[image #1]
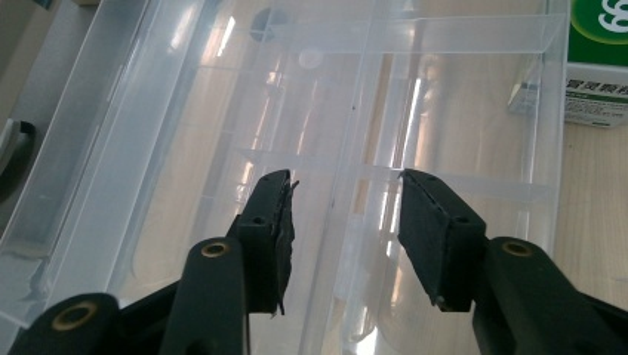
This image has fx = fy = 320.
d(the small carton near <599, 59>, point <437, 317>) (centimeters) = 21
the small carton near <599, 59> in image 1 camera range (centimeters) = 20
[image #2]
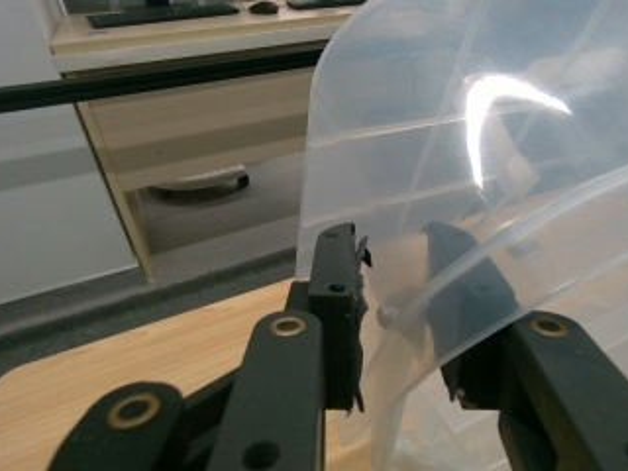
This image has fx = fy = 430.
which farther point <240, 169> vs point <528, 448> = point <240, 169>
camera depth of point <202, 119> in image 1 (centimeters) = 40
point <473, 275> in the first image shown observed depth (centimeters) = 8
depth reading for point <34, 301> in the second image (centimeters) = 139
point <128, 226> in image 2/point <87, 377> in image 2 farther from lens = point <128, 226> in image 2
